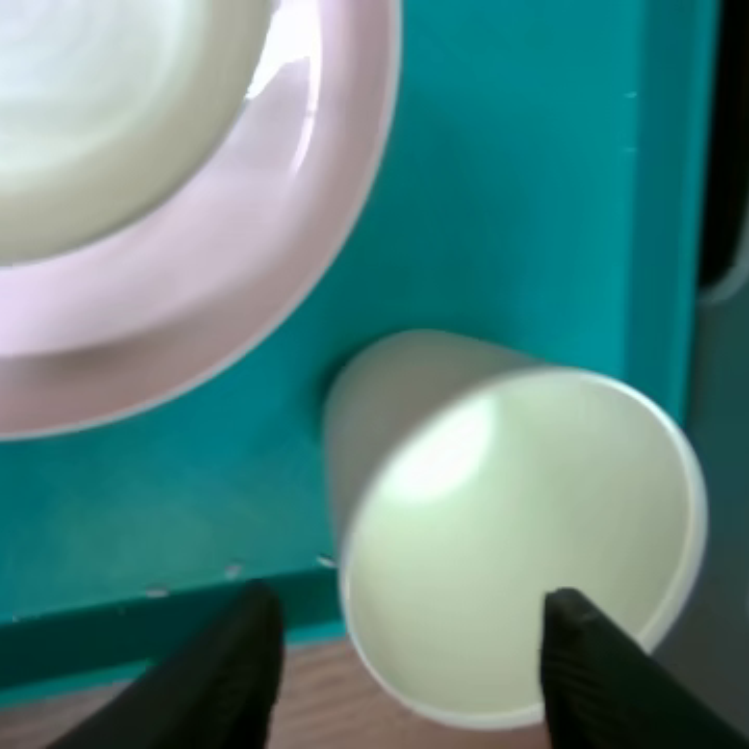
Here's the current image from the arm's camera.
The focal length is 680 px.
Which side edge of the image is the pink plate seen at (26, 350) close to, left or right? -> left
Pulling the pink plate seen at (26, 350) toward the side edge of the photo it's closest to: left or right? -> left
